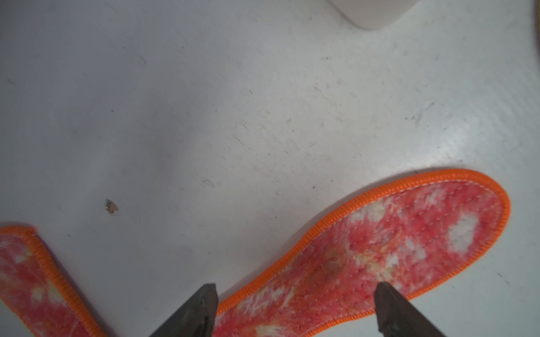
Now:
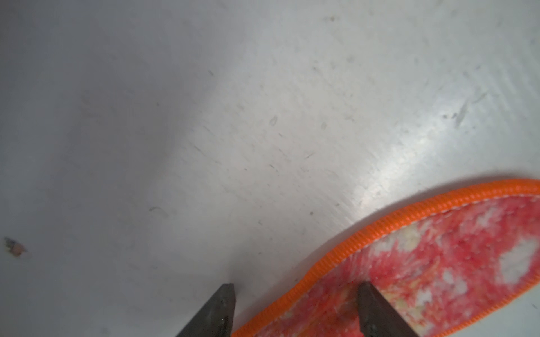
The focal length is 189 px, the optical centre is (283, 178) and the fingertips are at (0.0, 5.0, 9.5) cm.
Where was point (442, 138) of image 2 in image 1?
[405, 133]
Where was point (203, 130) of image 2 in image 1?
[243, 127]
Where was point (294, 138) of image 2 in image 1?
[302, 133]
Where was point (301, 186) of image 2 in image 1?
[307, 166]
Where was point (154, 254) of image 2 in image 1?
[201, 215]
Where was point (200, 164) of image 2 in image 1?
[239, 150]
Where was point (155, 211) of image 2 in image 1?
[205, 182]
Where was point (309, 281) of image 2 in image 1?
[304, 241]
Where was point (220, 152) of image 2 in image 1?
[253, 142]
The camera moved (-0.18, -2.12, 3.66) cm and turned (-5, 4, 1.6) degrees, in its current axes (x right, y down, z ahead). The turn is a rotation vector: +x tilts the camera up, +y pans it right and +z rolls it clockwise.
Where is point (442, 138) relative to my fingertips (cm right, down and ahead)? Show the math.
Match in image 1: (405, 133)
Lens distortion: small
Corrected for the turn = (405, 133) rotated by (5, -4, -1.6) degrees = (388, 114)
Shift in x = 388 - 442 = -54 px
Pixels from centre = 388 - 283 = 105 px
Depth = (focal length * move right - pixels from centre * move ahead) / shift = (189 * (-0.18) - 105 * 3.66) / (-54) = (-34.02 - 384.3) / (-54) = -418.32 / (-54) = 7.7 cm
Right of the camera = (x - centre x) * depth / focal length = (442 - 283) * 7.7 / 189 = 6.5 cm
Down from the camera = (y - centre y) * depth / focal length = (138 - 178) * 7.7 / 189 = -1.6 cm
Offset = (right, down, depth) - fingertips = (6.5, -1.6, 7.7) - (0.0, 5.0, 9.5) = (6.5, -6.6, -1.8) cm
Between the fingers? no
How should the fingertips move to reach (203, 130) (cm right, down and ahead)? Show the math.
Match in image 1: (243, 127)
Lens distortion: small
Corrected for the turn = (243, 127) rotated by (5, -4, -1.6) degrees = (226, 109)
Shift in x = 226 - 203 = 23 px
Pixels from centre = 226 - 283 = -57 px
Depth = (focal length * move right - pixels from centre * move ahead) / shift = (189 * (-0.18) - (-57) * 3.66) / 23 = (-34.02 - (-208.62)) / 23 = 174.6 / 23 = 7.6 cm
Right of the camera = (x - centre x) * depth / focal length = (203 - 283) * 7.6 / 189 = -3.2 cm
Down from the camera = (y - centre y) * depth / focal length = (130 - 178) * 7.6 / 189 = -1.9 cm
Offset = (right, down, depth) - fingertips = (-3.2, -1.9, 7.6) - (0.0, 5.0, 9.5) = (-3.2, -6.9, -1.9) cm
Between the fingers? no
